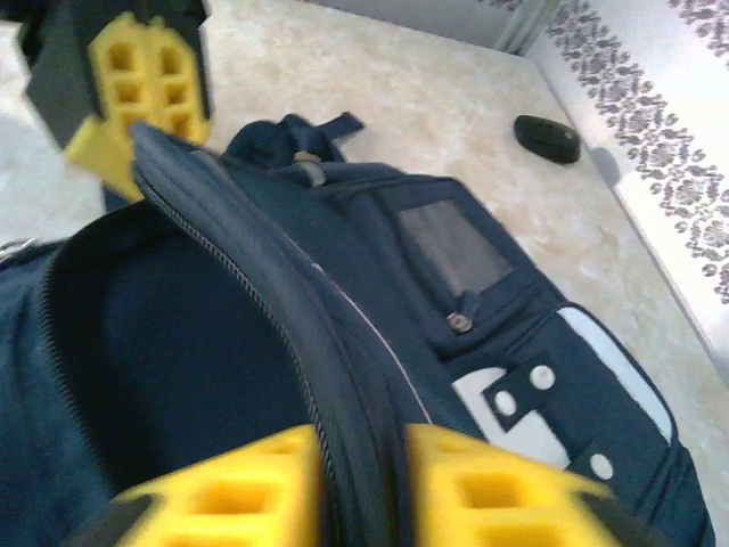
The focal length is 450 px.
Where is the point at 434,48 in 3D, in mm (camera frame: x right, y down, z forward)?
(99, -327, 633)

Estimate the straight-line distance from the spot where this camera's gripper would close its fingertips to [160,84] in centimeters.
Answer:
15.6

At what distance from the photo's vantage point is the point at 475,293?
0.303 m

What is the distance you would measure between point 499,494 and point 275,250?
0.188 ft

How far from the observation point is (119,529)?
0.185 ft

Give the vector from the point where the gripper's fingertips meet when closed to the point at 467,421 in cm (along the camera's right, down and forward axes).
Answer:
(5.3, 3.9, 14.0)

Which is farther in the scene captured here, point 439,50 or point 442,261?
point 439,50

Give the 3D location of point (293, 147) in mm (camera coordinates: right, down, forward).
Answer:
(-63, -116, 396)

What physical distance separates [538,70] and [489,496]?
2.575 ft

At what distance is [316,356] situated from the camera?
0.252 ft

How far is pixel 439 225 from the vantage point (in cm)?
32.9

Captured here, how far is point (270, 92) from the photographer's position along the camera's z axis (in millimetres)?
461

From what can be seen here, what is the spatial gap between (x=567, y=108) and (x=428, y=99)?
0.258 m

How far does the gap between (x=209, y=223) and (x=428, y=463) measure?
0.196 ft

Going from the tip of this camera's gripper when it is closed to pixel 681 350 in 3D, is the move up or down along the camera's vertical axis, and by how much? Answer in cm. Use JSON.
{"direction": "down", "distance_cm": 4.1}

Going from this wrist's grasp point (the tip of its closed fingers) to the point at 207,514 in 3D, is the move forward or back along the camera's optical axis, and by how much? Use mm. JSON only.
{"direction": "back", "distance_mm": 31}

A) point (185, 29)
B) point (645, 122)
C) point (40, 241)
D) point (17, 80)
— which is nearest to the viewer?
point (185, 29)

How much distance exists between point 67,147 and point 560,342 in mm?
298

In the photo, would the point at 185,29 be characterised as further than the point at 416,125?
No

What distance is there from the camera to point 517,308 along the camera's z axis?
1.010 ft

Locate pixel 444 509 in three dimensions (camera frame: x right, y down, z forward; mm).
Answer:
(11, 32, 62)

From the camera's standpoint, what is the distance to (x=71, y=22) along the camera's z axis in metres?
0.146

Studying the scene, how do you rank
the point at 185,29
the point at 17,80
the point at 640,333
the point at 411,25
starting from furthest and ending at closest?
the point at 411,25 → the point at 640,333 → the point at 17,80 → the point at 185,29

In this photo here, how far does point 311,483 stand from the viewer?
72 millimetres

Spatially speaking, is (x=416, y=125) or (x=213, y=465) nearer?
(x=213, y=465)

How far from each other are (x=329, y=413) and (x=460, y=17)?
31.09 inches

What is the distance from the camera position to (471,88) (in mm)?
610
